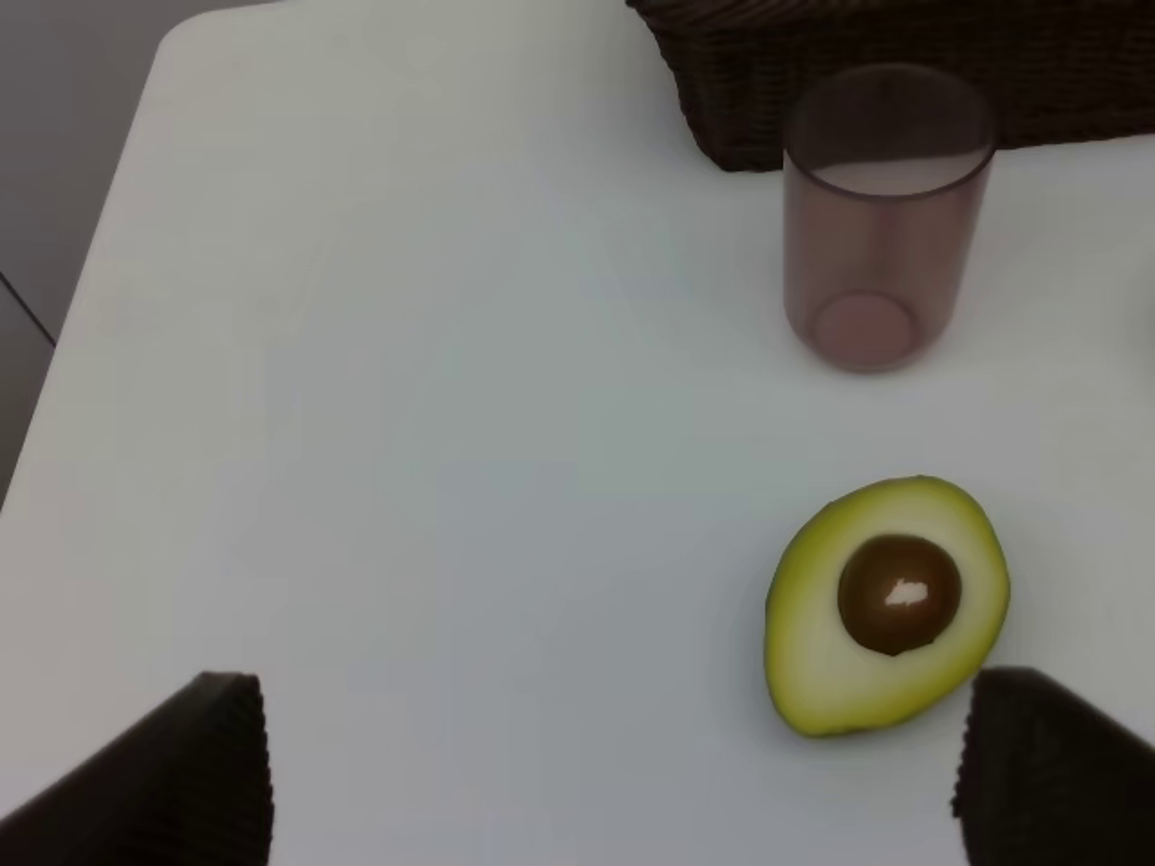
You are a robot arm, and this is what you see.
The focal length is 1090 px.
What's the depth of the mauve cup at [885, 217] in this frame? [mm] The depth is 317 mm.
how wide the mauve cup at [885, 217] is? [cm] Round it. Approximately 6 cm.
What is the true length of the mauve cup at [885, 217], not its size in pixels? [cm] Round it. Roughly 10 cm at its longest.
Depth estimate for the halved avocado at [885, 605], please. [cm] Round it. Roughly 29 cm from the viewpoint.
